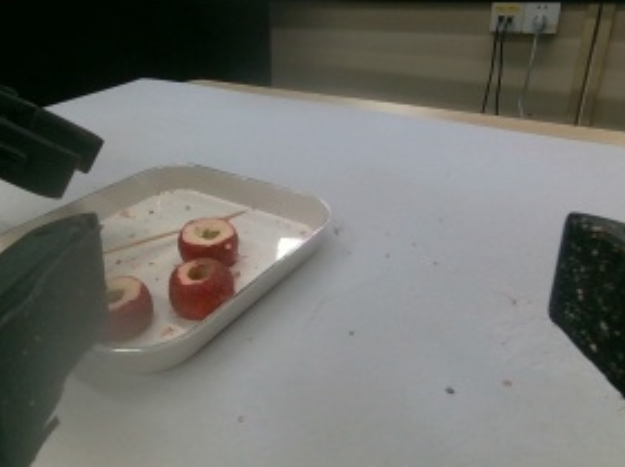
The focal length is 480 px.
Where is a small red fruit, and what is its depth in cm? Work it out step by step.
Pixel: (201, 279)
Edges: (170, 289), (232, 289)
Apparent span = 232 - 170 = 62 px
Real span ≈ 2.7 cm
Depth = focal length × real span / apparent span = 480 × 2.7 / 62 = 20.9 cm
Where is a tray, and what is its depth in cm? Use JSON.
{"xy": [167, 194], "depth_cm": 33.7}
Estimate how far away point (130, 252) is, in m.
0.271
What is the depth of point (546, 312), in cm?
20.9
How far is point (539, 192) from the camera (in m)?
0.310
